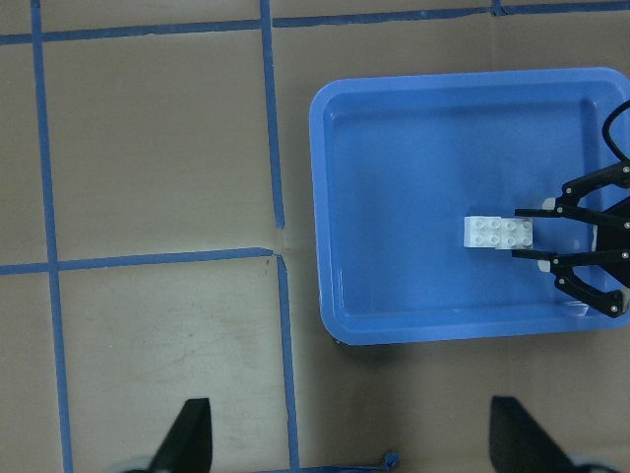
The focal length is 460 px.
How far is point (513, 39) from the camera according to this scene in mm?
493

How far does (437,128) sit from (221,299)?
29.5 centimetres

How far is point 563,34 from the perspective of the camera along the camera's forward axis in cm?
49.4

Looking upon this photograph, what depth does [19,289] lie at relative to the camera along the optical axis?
1.595 feet

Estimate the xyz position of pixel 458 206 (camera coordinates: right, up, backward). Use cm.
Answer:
(15.1, 3.4, -49.2)

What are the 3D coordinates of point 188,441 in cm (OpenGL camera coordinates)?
(-3.4, -5.3, -12.0)

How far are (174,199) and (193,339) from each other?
5.95 inches

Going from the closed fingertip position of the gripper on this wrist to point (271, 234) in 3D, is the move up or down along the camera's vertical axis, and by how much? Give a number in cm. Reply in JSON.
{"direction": "up", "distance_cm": 6.2}

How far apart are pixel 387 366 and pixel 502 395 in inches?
5.38

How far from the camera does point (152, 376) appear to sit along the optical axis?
0.490 m

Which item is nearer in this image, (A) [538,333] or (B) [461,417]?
(A) [538,333]

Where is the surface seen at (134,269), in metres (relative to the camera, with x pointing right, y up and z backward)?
(-0.196, -0.033, -0.488)

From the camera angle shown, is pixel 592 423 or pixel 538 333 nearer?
pixel 538 333

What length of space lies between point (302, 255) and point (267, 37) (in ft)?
0.775

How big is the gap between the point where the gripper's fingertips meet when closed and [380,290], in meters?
0.335

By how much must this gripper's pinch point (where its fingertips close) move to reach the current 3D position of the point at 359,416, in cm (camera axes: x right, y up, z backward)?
(3.3, -13.5, -33.3)

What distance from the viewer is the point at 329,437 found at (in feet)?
1.618

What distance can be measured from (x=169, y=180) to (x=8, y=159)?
0.569 feet

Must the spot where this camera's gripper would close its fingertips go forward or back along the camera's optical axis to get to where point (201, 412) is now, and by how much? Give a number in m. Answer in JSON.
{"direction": "back", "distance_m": 0.026}

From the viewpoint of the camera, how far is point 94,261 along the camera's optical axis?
487 mm

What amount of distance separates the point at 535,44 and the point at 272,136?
30.3 cm

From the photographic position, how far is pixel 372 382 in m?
0.493

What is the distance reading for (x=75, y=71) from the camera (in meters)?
0.486

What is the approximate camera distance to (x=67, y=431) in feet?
1.603
